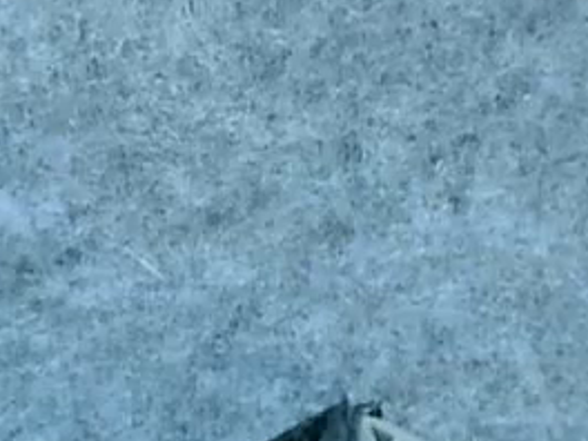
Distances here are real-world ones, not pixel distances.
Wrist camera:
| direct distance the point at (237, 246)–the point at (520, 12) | 50 mm |
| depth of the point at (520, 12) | 134 mm |
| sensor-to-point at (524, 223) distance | 131 mm |
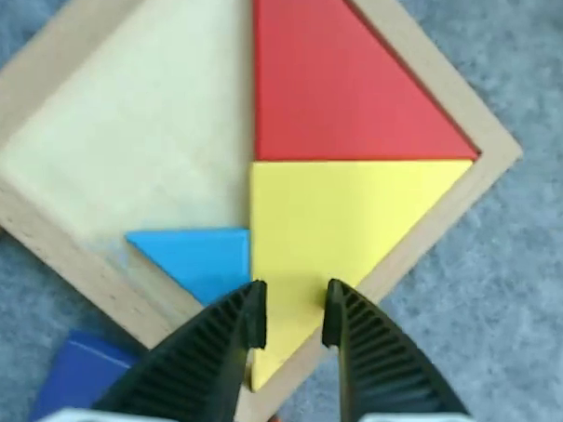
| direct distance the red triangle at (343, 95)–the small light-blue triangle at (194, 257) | 65 mm |
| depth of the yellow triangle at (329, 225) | 126 mm |
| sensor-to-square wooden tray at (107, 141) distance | 123 mm |
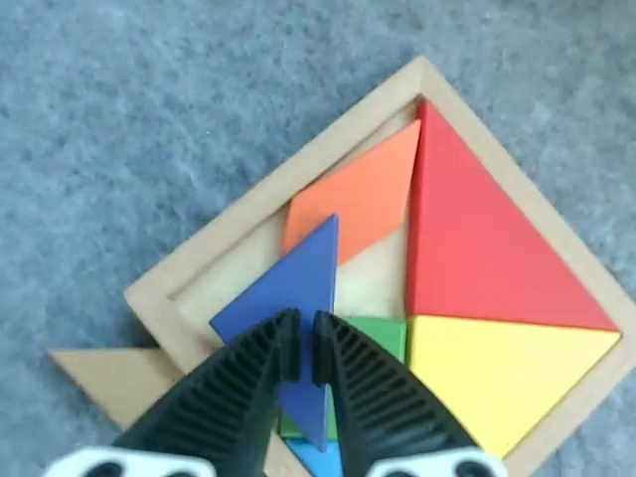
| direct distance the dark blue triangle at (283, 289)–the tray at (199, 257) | 28 mm |
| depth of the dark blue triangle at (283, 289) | 125 mm |
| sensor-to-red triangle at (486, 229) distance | 144 mm |
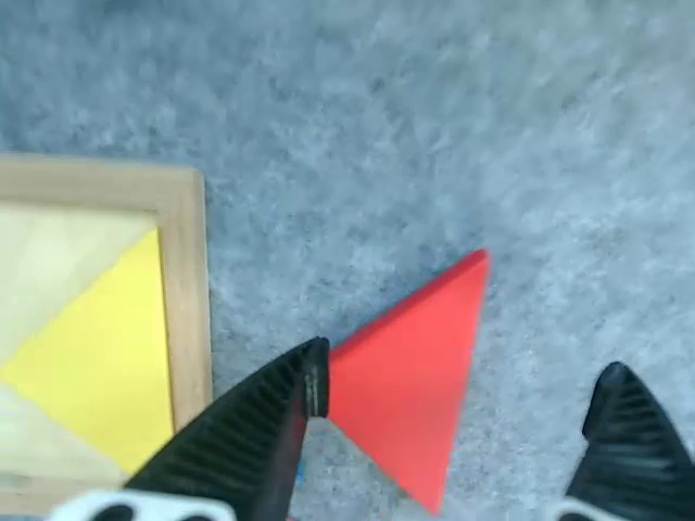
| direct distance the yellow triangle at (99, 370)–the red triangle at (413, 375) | 91 mm |
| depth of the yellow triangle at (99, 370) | 143 mm |
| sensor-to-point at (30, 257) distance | 136 mm |
